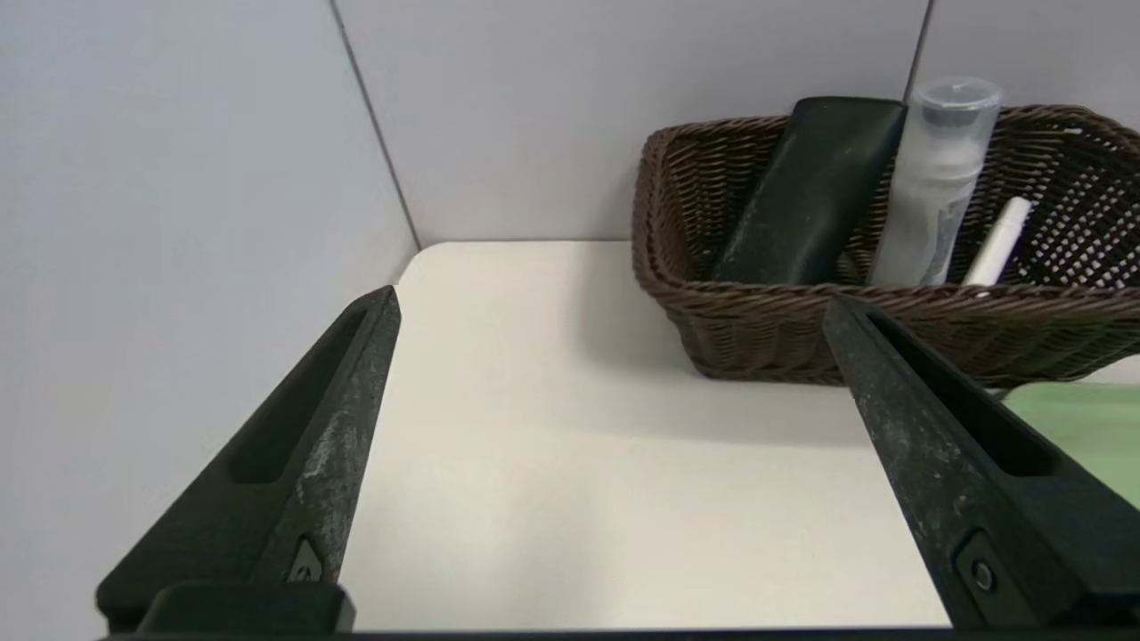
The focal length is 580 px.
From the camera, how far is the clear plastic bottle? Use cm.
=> 28
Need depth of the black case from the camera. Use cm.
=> 36
